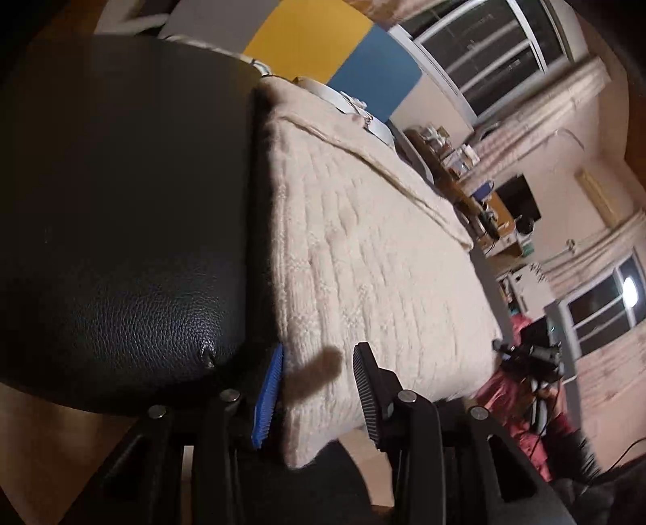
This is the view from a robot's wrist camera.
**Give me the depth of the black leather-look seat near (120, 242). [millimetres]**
I'd estimate 87 millimetres.

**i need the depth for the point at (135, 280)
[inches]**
Looks like 3.4 inches.

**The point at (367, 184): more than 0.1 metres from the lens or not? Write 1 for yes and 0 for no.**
1

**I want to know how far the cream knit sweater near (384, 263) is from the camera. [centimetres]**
18.7 centimetres.

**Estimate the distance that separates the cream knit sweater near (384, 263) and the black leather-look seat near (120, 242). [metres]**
It comes to 0.173 metres.

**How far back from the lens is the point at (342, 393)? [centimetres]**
About 11.1 centimetres from the camera.

